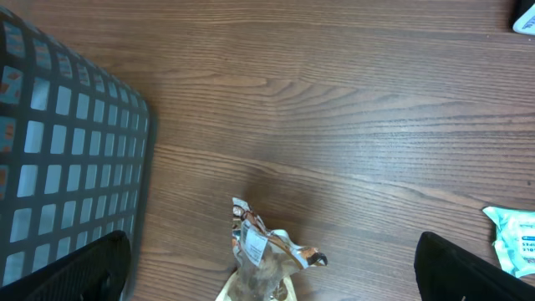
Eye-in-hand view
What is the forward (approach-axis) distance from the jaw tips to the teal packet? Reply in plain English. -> Around 178 mm to go.
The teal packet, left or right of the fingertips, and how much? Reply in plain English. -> Looks like 303 mm to the right.
